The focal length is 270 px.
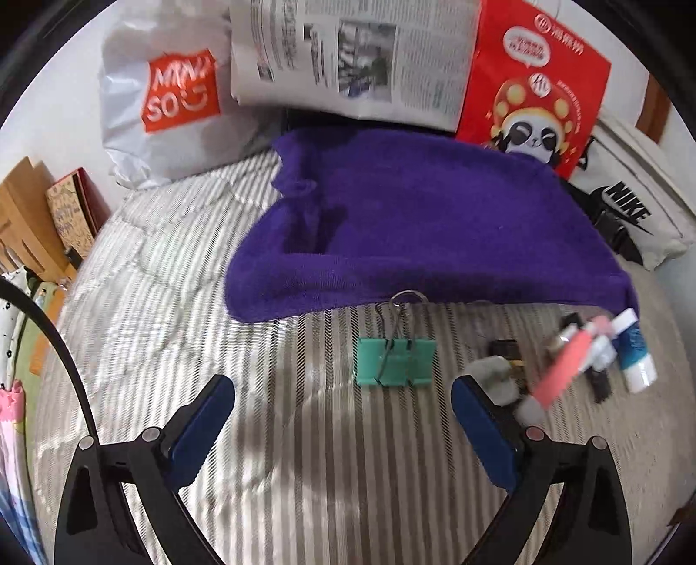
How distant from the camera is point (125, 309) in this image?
0.520 ft

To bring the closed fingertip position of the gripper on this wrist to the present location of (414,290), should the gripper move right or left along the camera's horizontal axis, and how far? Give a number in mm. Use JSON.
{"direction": "right", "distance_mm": 41}

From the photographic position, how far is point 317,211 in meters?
0.17

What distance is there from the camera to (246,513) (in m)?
0.10

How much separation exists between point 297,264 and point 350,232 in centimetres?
7.6

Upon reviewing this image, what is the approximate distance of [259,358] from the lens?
0.15 metres

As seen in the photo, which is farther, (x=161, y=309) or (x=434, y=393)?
(x=161, y=309)

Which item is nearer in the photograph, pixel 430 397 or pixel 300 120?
pixel 430 397

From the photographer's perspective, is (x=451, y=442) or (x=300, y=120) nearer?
(x=451, y=442)

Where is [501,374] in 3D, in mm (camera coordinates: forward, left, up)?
(115, -80, -37)

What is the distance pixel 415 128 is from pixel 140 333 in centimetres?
33.9

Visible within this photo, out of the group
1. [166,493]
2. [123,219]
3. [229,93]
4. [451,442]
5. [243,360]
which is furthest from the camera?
[123,219]

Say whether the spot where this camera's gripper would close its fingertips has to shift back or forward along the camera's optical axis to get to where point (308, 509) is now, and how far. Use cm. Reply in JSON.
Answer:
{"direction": "back", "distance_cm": 2.9}

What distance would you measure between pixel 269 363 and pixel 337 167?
201 millimetres

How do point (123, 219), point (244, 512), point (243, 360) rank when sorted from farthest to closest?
point (123, 219)
point (243, 360)
point (244, 512)

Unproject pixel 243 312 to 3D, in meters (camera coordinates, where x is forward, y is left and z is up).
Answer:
(0.152, 0.060, -0.006)

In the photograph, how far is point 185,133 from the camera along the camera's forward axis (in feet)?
0.64

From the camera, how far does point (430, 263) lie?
14.3 centimetres

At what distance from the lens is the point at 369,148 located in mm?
255

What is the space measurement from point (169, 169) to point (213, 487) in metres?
0.31

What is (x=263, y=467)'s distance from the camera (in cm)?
11.3

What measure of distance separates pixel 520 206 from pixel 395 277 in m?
0.23

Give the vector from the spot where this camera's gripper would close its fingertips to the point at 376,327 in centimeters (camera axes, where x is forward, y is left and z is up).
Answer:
(3.0, -2.0, 1.9)

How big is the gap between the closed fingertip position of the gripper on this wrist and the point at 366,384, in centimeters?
2.0

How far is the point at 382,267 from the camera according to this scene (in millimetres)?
140

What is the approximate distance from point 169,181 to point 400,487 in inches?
14.42

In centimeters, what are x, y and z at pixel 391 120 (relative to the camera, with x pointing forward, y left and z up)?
(24.0, -5.3, 19.9)
